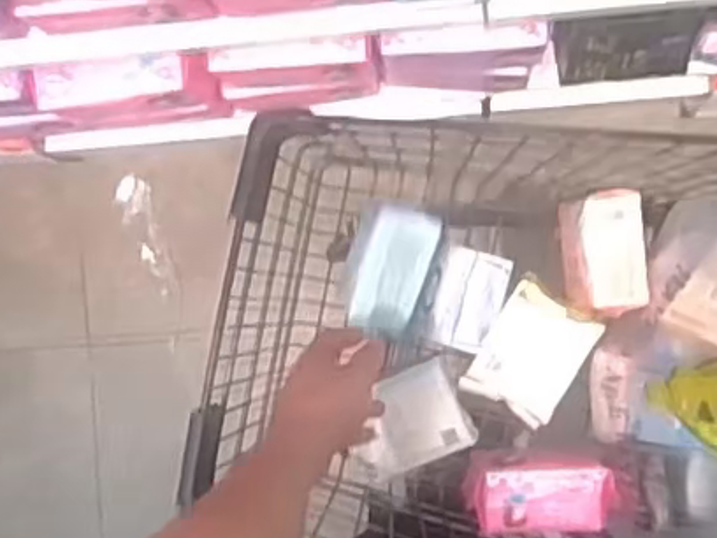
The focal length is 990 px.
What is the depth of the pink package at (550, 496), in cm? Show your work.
Edge pixels: (464, 495), (618, 495)
True size: about 14.9 cm
Size in pixels = 618 - 464 = 154 px
Depth = focal length * true size / size in pixels = 990 * 14.9 / 154 = 95.8 cm
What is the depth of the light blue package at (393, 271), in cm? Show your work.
Edge pixels: (409, 208), (366, 333)
True size: about 12.5 cm
Size in pixels = sqrt((409 - 366)^2 + (333 - 208)^2) = 132 px
Depth = focal length * true size / size in pixels = 990 * 12.5 / 132 = 93.8 cm
